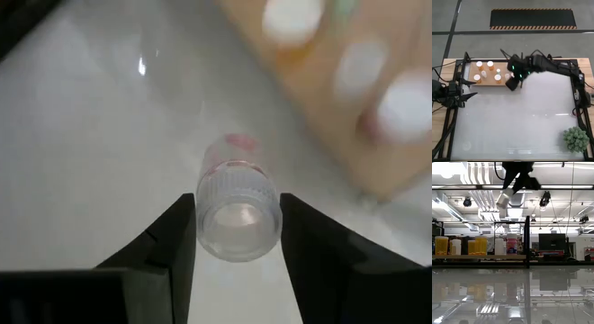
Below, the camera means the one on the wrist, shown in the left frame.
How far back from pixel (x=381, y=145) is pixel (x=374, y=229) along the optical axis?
4.0 cm
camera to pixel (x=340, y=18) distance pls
27.5 cm
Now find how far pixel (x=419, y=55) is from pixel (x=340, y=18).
7.8 cm
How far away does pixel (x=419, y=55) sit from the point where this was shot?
25.8 cm
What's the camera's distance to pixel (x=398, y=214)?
29.8 cm
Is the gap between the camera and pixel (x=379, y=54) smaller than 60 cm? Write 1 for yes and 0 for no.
1
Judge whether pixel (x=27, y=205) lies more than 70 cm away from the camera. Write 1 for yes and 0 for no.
0
